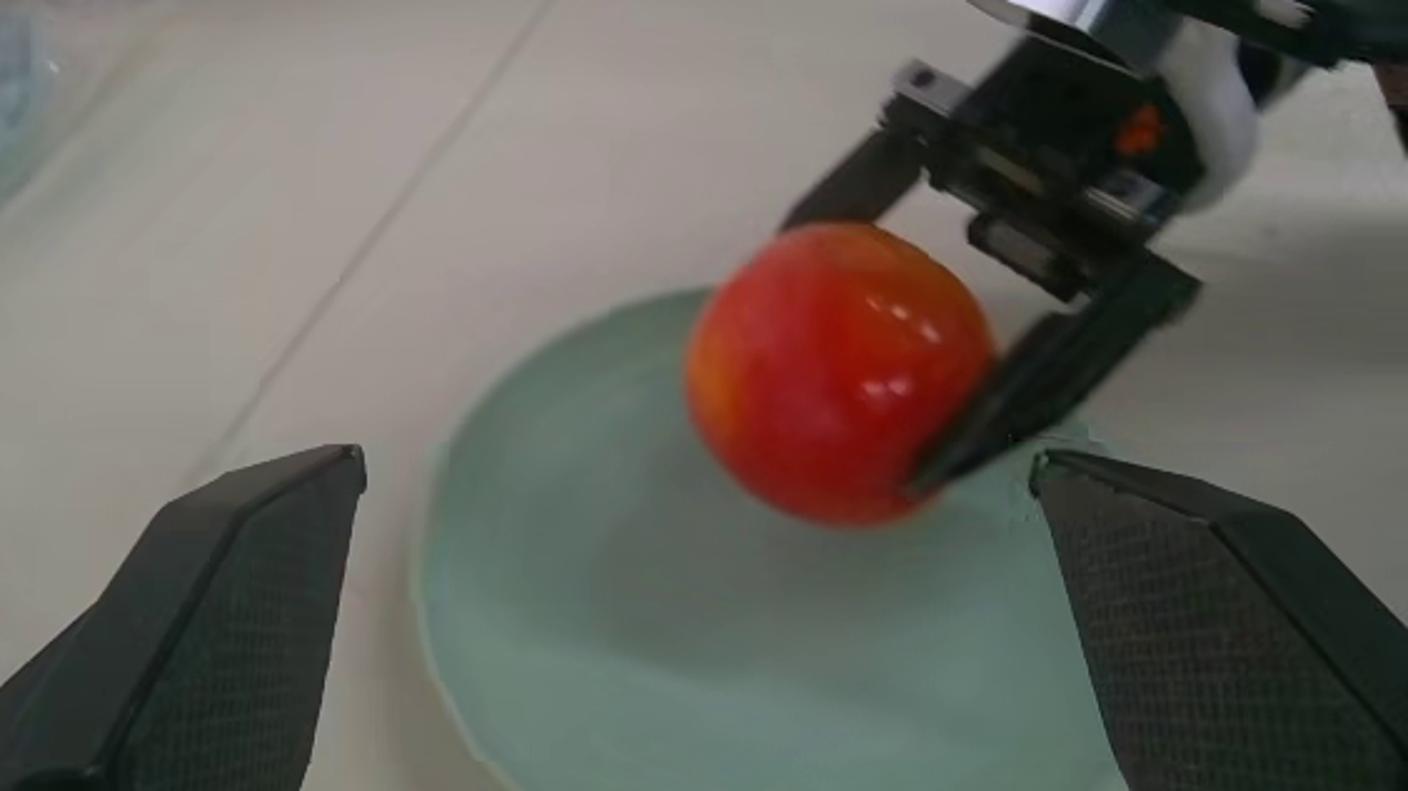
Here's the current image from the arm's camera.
Prompt: teleop here, will the fruit fit between the pads at 8 centimetres open? (Y/N)
Response: Y

Prompt: In this picture, how far from the camera is the fruit? I need it in centimeters.
Response: About 21.1 centimetres.

